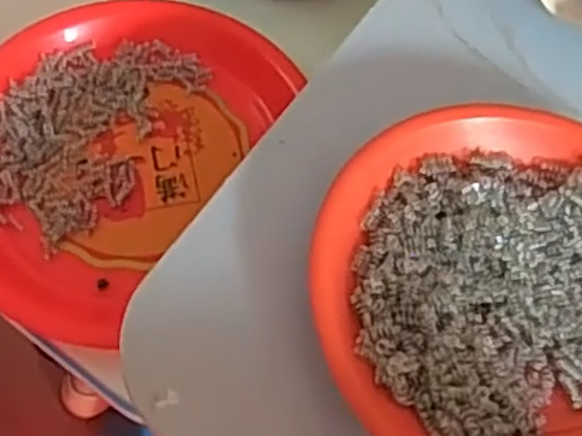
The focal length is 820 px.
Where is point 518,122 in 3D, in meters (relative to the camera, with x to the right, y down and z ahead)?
(0.114, -0.050, 0.430)

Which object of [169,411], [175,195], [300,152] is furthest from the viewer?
[175,195]

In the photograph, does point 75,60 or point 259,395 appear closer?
point 259,395

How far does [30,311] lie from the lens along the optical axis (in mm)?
432

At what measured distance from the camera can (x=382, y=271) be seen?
393mm

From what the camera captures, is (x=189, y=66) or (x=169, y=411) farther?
(x=189, y=66)

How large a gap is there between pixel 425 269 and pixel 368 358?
0.164 feet

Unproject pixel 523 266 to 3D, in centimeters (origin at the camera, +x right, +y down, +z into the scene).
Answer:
(10.5, 2.0, 40.2)

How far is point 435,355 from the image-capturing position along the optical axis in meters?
0.38

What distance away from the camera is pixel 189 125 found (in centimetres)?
50.9

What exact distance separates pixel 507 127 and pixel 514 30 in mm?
85

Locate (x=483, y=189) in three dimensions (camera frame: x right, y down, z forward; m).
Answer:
(0.091, -0.015, 0.413)

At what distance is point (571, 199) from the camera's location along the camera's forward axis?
1.389 ft

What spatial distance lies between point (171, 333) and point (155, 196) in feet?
0.41

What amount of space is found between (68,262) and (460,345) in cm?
21.5

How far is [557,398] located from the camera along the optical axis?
0.39 m

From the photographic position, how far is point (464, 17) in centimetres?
48.5

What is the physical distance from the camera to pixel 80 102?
0.50 m

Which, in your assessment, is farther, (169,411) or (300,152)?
(300,152)

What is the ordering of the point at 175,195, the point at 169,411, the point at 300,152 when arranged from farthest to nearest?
the point at 175,195 > the point at 300,152 > the point at 169,411

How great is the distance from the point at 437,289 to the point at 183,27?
25.0 cm

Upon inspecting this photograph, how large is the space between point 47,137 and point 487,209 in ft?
0.85

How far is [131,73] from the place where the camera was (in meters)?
0.52
